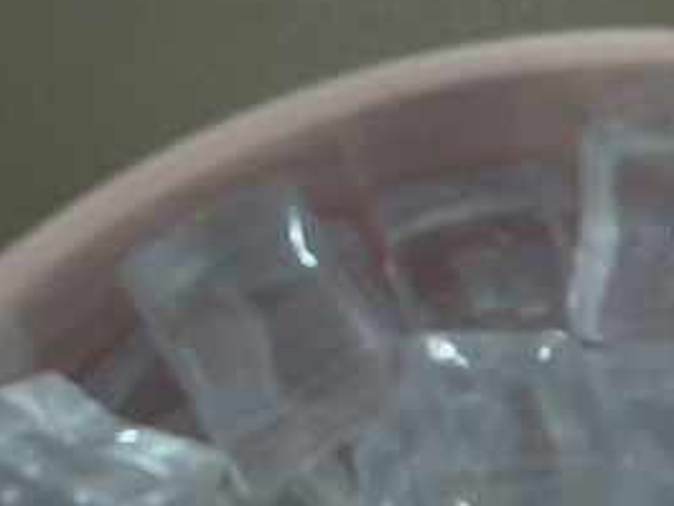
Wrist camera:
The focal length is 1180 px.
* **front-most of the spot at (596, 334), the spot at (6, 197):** the spot at (596, 334)
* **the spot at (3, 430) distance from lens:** 4.5 inches
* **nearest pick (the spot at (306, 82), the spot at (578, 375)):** the spot at (578, 375)
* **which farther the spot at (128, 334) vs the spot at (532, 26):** the spot at (532, 26)
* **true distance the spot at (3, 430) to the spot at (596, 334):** 2.5 inches
